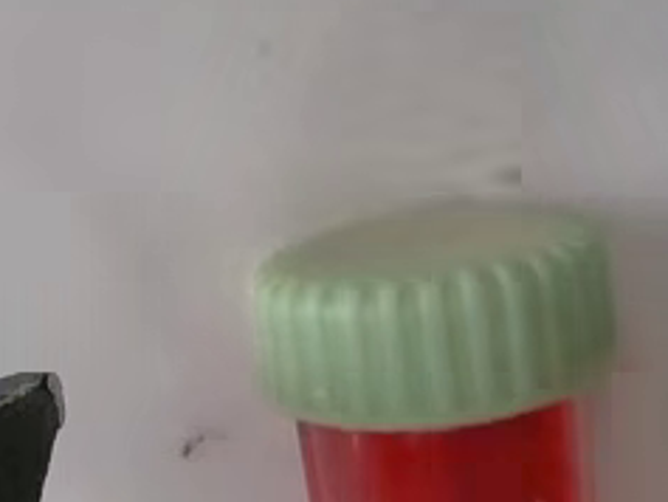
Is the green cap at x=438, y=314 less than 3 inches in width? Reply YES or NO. YES
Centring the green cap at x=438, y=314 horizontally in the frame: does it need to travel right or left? Left
